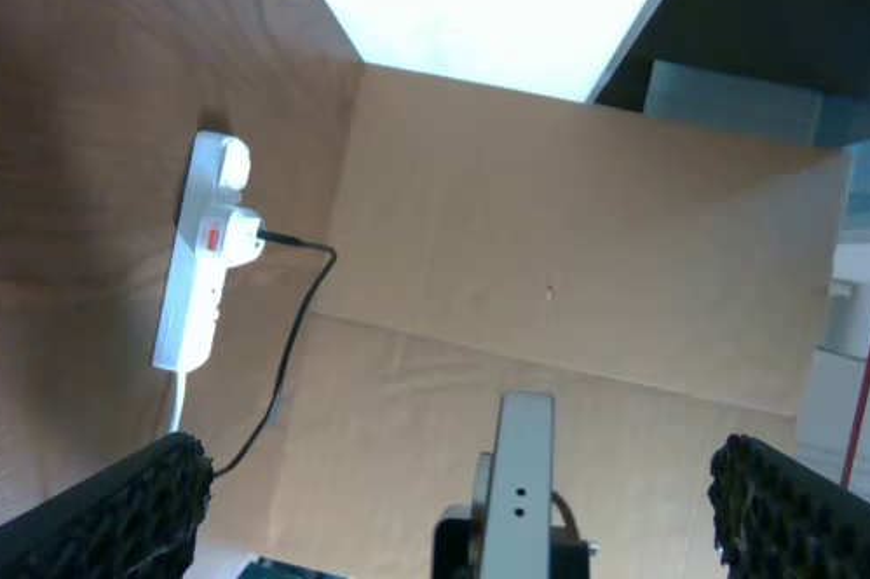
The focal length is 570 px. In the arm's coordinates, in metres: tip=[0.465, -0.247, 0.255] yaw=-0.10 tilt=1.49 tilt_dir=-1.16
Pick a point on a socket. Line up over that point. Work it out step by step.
Socket: pixel (203, 255)
Going straight down, the gripper lands: left of the image
Offset right in the image: about 0.027 m
Offset up in the image: about -0.363 m
Image right, in the arm's axes = (cos(yaw), sin(yaw)) = (cos(-0.10), sin(-0.10)) = (0.995, -0.100)
Image up, in the arm's axes = (-sin(yaw), cos(yaw)) = (0.100, 0.995)
Move = offset right * image right + offset up * image up = 0.027 * (0.995, -0.100) + (-0.363) * (0.100, 0.995) = (-0.009, -0.364) m
Goal = tip + move = (0.465, -0.247) + (-0.009, -0.364) = (0.456, -0.611) m
Length of the move = sqrt((-0.009)^2 + (-0.364)^2) = 0.364 m
Lined up before moving (within 0.02 m)? 0.364 >= 0.02, so no
